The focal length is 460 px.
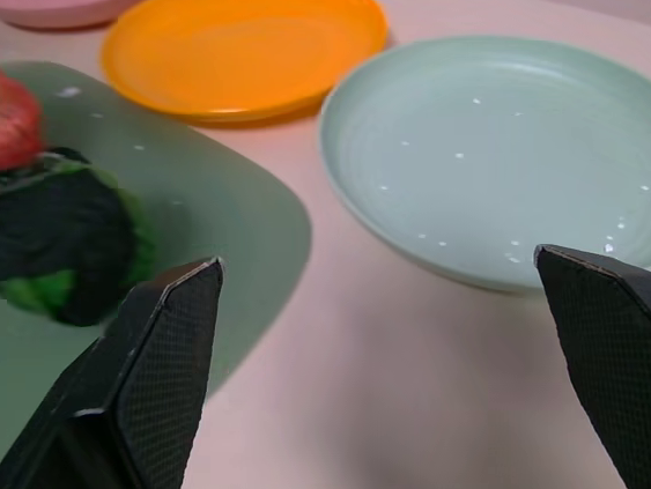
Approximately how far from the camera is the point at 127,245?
17.2 cm

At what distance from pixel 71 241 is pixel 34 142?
10.2 centimetres

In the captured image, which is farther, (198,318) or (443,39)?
(443,39)

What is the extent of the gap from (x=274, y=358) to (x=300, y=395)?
18mm

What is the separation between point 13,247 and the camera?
157mm

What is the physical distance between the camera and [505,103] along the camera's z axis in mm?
273

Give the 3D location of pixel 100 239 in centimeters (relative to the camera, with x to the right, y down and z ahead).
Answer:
(-8.0, -0.2, 16.4)

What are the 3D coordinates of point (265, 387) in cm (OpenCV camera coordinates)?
(-2.3, 5.4, 17.3)

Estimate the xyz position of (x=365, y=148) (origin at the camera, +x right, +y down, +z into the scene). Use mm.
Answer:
(22, -53, 250)

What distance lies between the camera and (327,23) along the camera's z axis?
0.35 m

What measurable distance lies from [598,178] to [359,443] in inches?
7.07

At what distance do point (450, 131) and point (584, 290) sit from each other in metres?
0.20

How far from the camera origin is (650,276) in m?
0.07

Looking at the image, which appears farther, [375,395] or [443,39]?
[443,39]

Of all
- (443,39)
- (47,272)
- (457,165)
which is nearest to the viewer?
(47,272)

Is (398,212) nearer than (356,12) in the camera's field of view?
Yes

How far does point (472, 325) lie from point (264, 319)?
86 mm

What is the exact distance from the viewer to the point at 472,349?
0.18 m

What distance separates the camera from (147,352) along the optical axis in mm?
64

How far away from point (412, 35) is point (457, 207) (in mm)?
182

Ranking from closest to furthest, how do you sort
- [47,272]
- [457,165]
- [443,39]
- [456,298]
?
[47,272], [456,298], [457,165], [443,39]

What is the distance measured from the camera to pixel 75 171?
0.17 metres

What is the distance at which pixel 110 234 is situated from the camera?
0.17 meters
